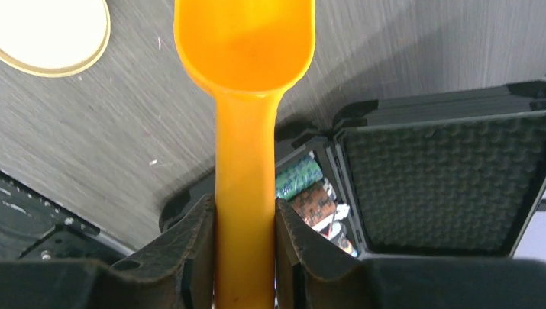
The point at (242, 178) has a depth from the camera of 0.118 m.
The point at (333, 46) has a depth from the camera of 0.365 m.
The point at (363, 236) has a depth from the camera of 0.555 m.
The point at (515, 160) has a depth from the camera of 0.358 m.
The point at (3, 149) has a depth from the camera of 0.261 m.
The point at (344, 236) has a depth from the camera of 0.509 m.
